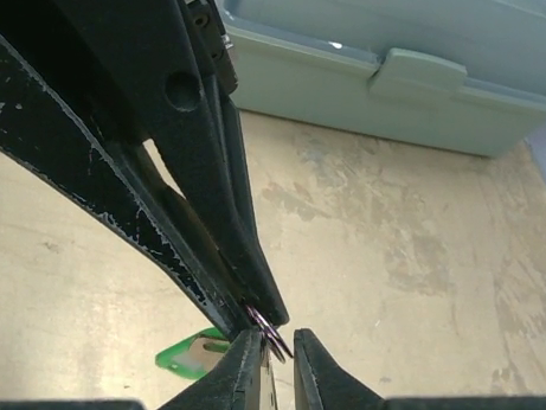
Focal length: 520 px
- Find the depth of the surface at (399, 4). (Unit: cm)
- Approx. 48.1 centimetres
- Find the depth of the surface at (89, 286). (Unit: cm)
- Approx. 41.3 centimetres
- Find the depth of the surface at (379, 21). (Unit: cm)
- Approx. 49.3 centimetres
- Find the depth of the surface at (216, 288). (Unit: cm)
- Approx. 14.4 centimetres
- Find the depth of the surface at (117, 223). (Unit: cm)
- Approx. 12.7 centimetres
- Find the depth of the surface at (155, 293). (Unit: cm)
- Approx. 42.7 centimetres
